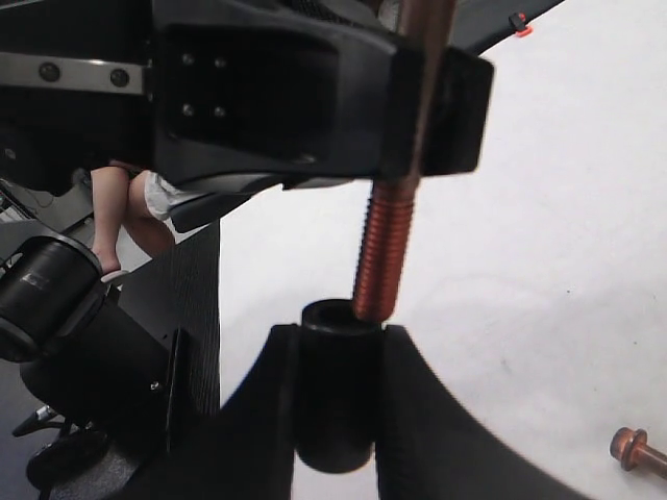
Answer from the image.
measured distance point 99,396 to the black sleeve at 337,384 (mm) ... 402
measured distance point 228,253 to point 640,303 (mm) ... 431
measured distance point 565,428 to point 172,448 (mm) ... 289
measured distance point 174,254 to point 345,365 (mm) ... 614
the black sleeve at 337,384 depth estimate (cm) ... 10.6
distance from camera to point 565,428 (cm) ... 26.0
